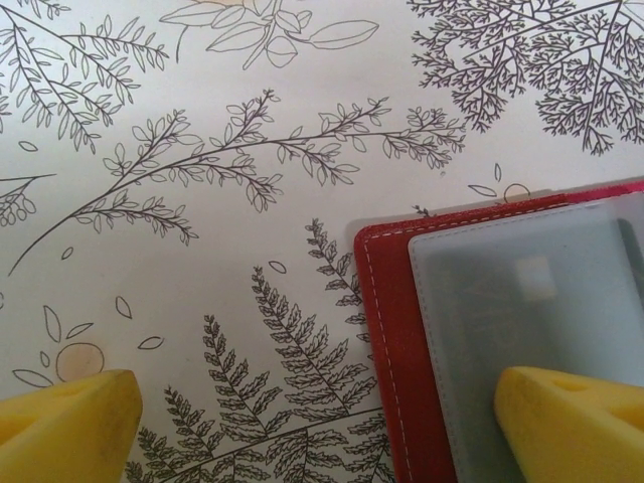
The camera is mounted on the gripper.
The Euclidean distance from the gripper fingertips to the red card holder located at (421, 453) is 30 mm.
